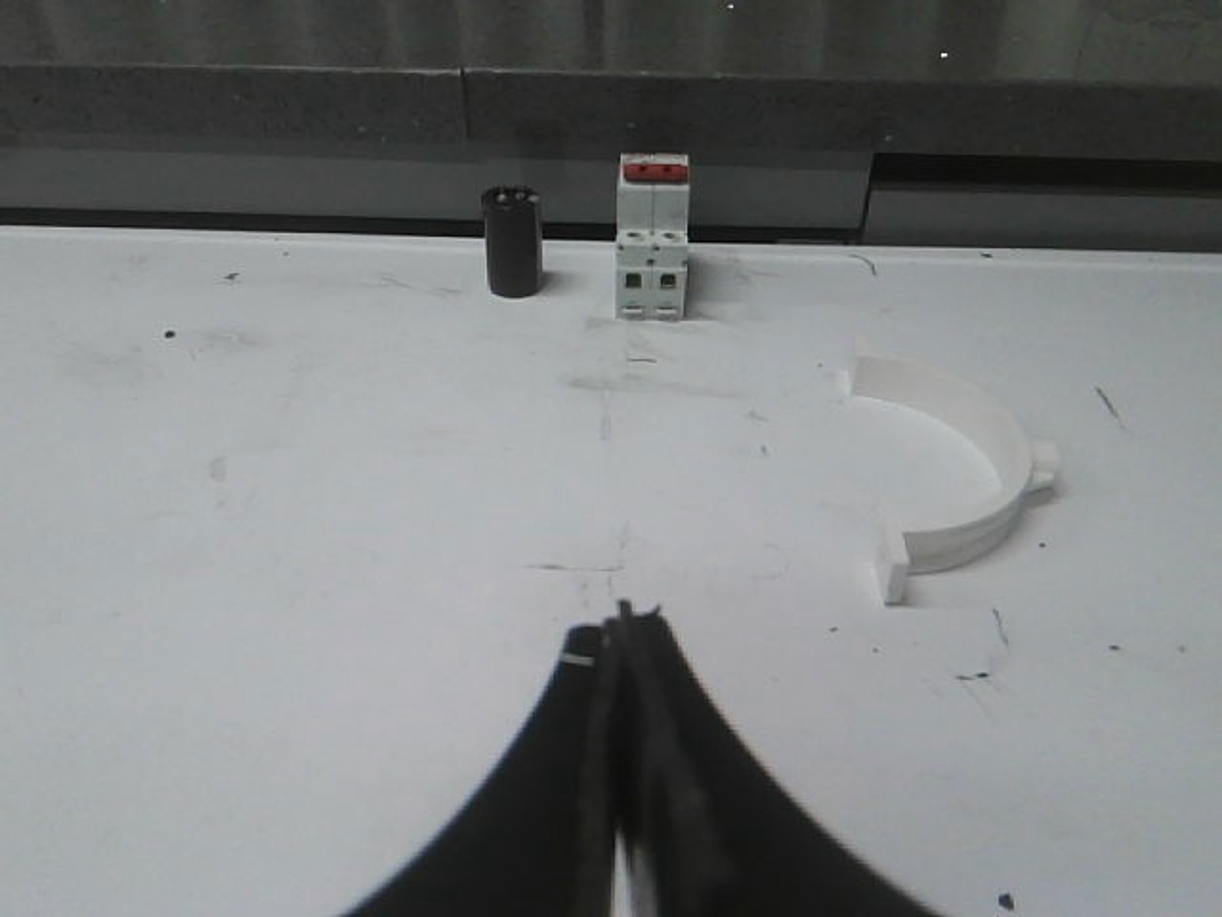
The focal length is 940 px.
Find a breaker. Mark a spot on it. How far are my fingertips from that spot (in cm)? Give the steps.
Where the fingertips would meet: pixel (629, 694), depth ≈ 11.7 cm
Breaker: pixel (652, 199), depth ≈ 46.9 cm
Forward = object depth − fingertip depth = 46.9 − 11.7 = 35.2 cm
Right of the fingertips ≈ 2.0 cm
Down from the fingertips ≈ -15.0 cm
Straight-line distance = √(forward² + right² + down²) = √(35.2² + 2.0² + (-15.0)²) = 38.3 cm
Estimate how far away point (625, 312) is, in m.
0.490
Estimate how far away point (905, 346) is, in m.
0.470
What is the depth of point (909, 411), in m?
0.425
